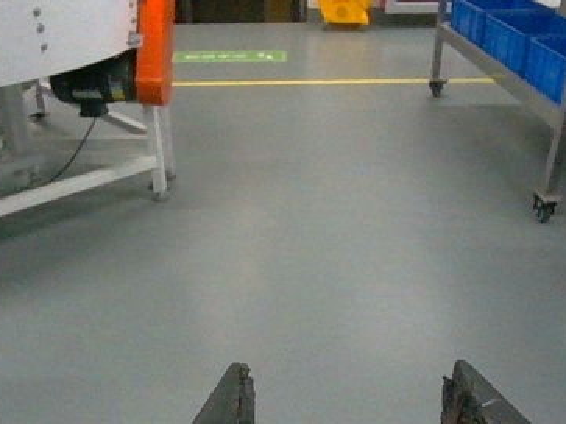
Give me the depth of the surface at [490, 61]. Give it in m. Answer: 2.735
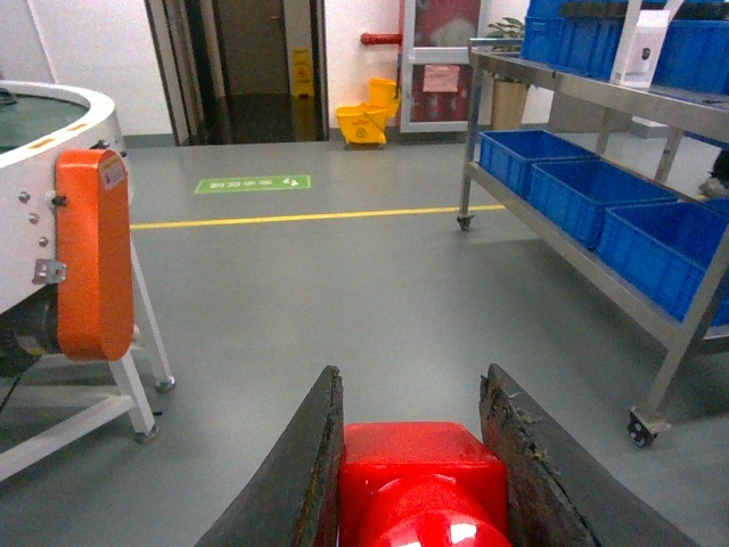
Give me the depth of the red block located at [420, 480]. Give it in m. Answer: 0.079
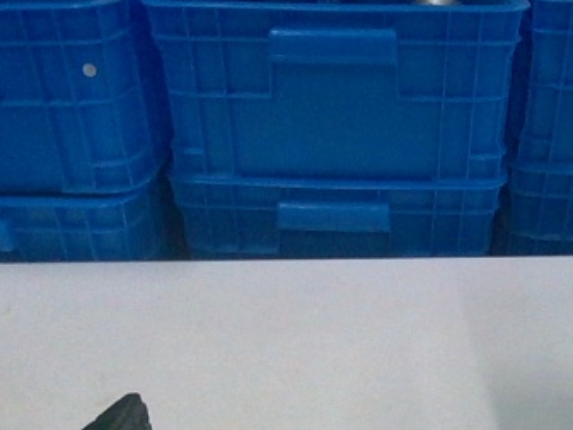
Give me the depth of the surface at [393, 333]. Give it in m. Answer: 0.513
